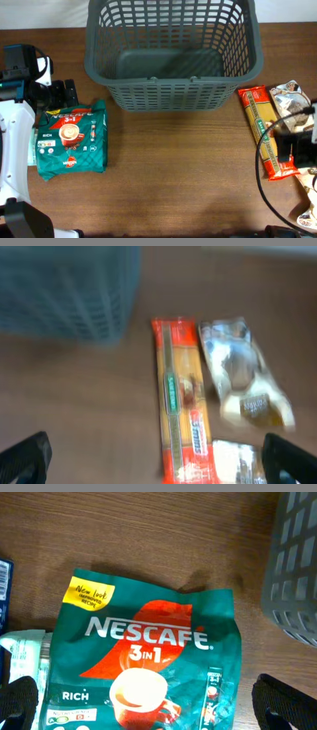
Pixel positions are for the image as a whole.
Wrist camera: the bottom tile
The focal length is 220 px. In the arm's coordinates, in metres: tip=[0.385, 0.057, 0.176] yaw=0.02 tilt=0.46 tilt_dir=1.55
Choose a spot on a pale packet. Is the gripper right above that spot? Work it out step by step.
Pale packet: pixel (24, 656)
Spot straight below the gripper: (146, 646)
Offset right in the image ≈ -0.134 m
Offset up in the image ≈ -0.017 m
Image right, in the arm's axes = (cos(yaw), sin(yaw)) = (cos(0.02), sin(0.02)) = (1.000, 0.020)
Image up, in the arm's axes = (-sin(yaw), cos(yaw)) = (-0.020, 1.000)
Move = offset right * image right + offset up * image up = -0.134 * (1.000, 0.020) + (-0.017) * (-0.020, 1.000) = (-0.134, -0.020) m
Goal = tip + move = (0.385, 0.057) + (-0.134, -0.020) = (0.251, 0.037) m
Distance to move = sqrt((-0.134)^2 + (-0.020)^2) = 0.135 m
Lined up (within 0.02 m)? 0.135 >= 0.02, so no
